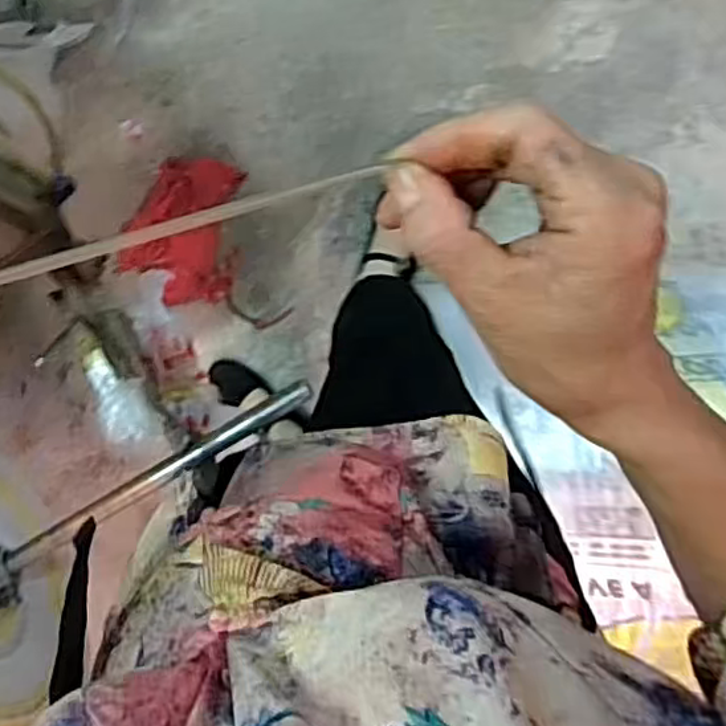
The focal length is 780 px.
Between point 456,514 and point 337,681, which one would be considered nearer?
point 337,681

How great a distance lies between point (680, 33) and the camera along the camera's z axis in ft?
4.35

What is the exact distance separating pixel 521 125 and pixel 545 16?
4.023 feet

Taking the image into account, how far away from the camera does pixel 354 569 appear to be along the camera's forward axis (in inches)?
18.32

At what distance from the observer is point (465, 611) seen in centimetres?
32.9

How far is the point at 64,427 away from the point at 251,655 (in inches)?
47.14

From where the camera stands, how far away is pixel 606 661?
341 millimetres

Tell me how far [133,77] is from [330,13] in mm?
353

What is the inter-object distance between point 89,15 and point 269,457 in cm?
95.9

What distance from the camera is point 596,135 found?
135.1 cm

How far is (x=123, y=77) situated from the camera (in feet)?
4.04

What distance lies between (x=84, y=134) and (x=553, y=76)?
0.79 meters

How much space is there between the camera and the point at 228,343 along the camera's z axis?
1395mm

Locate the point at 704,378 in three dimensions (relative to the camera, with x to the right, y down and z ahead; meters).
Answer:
(0.356, 0.002, 0.987)

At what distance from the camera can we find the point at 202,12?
1.22m

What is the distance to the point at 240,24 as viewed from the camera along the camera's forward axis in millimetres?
1229

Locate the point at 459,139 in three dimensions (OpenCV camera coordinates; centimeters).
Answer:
(2.8, -7.3, 25.4)

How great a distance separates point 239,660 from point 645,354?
0.655ft

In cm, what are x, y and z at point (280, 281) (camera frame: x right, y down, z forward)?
(-15.6, -14.9, 136.0)
